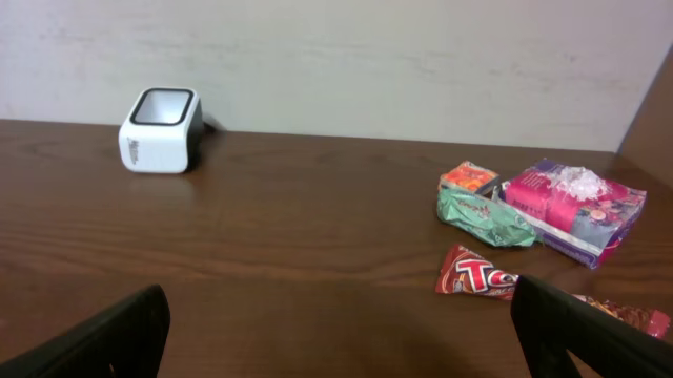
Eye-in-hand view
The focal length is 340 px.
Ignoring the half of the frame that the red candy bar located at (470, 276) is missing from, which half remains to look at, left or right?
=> right
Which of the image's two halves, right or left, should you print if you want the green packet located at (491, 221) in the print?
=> right
